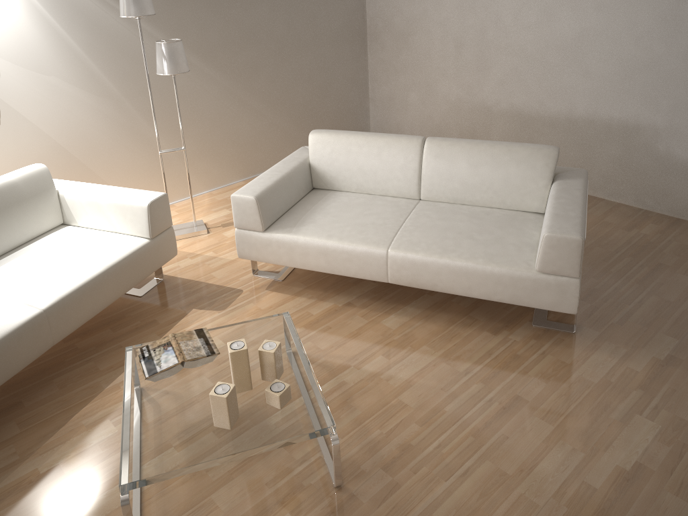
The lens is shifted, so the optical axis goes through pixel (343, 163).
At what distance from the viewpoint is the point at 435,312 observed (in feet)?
9.93

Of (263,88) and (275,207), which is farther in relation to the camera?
(263,88)

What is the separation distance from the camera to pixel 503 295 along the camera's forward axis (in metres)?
2.72

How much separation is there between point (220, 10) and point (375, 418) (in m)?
3.24

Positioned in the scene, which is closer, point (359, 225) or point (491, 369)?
point (491, 369)

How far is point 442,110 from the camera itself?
516 centimetres

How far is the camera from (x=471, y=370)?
2.59 m

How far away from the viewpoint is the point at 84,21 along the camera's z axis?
3833 millimetres

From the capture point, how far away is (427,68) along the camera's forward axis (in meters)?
5.16

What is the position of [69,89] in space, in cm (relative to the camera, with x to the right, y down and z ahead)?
(-180, -49, 386)

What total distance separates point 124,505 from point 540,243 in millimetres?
1860

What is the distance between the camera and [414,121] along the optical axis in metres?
5.43

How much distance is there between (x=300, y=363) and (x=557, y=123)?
293cm

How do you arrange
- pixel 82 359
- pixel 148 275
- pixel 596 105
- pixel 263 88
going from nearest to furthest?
1. pixel 82 359
2. pixel 148 275
3. pixel 596 105
4. pixel 263 88

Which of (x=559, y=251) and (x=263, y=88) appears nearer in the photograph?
(x=559, y=251)

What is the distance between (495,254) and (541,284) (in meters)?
0.25

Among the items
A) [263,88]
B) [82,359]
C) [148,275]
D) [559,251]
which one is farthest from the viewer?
[263,88]

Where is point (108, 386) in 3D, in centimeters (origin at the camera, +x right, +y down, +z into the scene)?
(-104, 99, 261)

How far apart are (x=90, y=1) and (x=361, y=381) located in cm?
293

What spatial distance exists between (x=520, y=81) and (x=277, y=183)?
7.36 feet

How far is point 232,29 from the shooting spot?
4591 millimetres

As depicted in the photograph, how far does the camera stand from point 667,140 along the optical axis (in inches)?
151

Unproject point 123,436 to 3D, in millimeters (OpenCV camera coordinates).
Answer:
(-748, 924, 1995)
